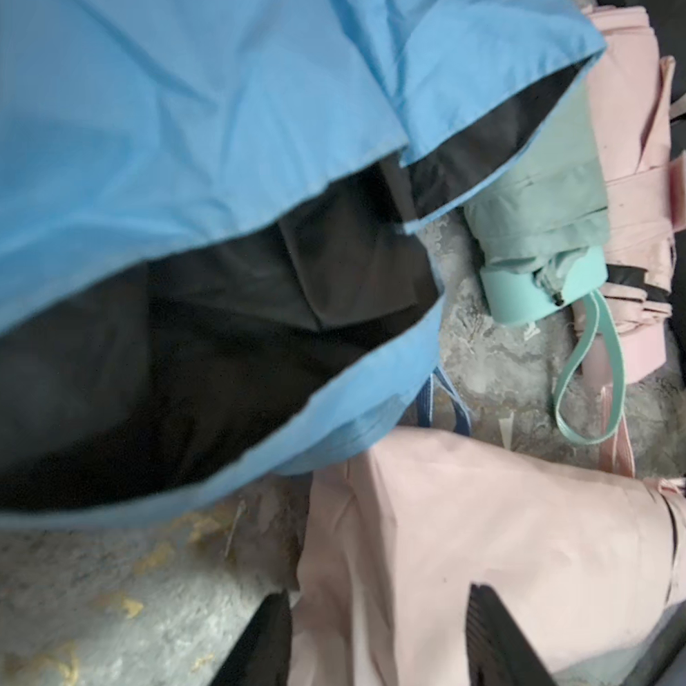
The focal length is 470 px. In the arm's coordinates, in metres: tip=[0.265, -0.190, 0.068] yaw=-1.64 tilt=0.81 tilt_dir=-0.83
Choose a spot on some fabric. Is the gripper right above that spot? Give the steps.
Fabric: pixel (440, 512)
Spot straight below the gripper: (273, 538)
Gap right in the image ≈ 0.029 m
Gap up in the image ≈ 0.011 m
Image right, in the arm's axes = (cos(yaw), sin(yaw)) = (cos(-1.64), sin(-1.64)) = (-0.069, -0.998)
Image up, in the arm's axes = (-sin(yaw), cos(yaw)) = (0.998, -0.069)
Move = gap right × image right + gap up × image up = 0.029 × (-0.069, -0.998) + 0.011 × (0.998, -0.069) = (0.009, -0.030) m
New position = tip + move = (0.265, -0.190) + (0.009, -0.030) = (0.274, -0.220) m
Length of the move = √(0.009² + (-0.030)²) = 0.031 m
Lined up (within 0.02 m)? 0.031 ≥ 0.02, so no
